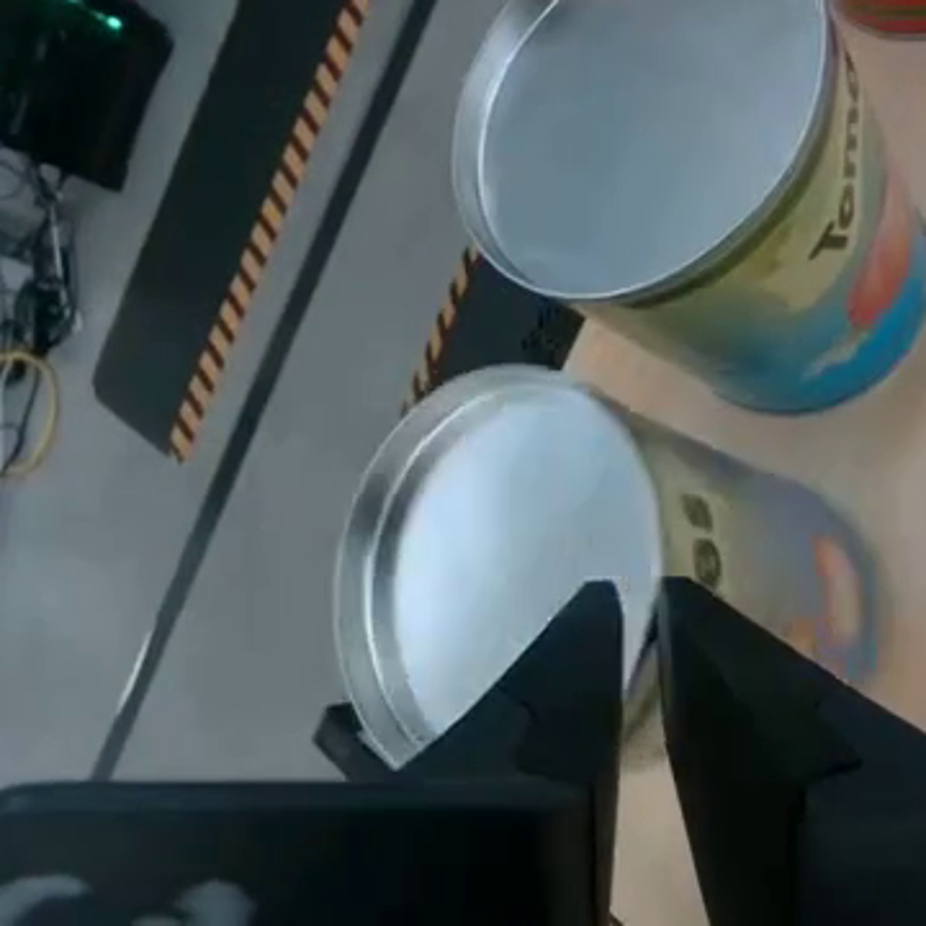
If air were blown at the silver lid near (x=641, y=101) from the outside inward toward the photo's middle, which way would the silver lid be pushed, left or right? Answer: left
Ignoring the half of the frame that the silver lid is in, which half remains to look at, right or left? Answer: left
